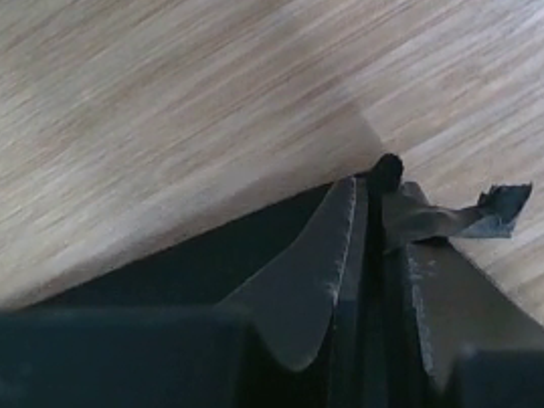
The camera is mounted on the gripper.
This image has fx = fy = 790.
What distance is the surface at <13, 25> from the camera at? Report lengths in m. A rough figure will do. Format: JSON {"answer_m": 0.15}
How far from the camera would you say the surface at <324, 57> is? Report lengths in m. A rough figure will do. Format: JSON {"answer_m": 0.15}
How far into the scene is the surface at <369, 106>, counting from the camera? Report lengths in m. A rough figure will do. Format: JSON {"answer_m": 0.15}
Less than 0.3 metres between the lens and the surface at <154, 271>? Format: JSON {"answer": true}
